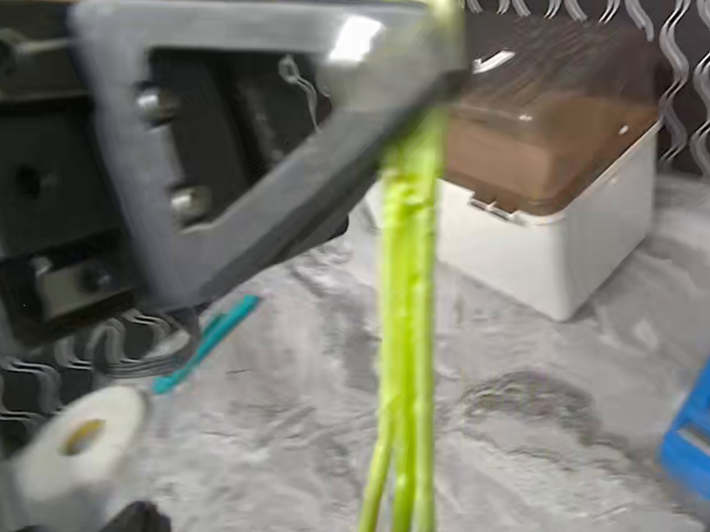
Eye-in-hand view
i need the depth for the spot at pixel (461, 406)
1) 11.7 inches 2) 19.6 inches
2) 19.6 inches
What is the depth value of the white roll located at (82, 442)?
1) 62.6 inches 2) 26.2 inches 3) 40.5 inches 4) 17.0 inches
2) 26.2 inches
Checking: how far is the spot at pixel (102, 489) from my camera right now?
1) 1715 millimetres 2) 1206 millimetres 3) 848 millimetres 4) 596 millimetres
4) 596 millimetres
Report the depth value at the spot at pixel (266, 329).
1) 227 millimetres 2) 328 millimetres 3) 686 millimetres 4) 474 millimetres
3) 686 millimetres
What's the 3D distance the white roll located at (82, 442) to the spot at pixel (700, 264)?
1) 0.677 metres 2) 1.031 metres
1) 0.677 metres
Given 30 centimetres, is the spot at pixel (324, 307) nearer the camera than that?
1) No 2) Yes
1) No
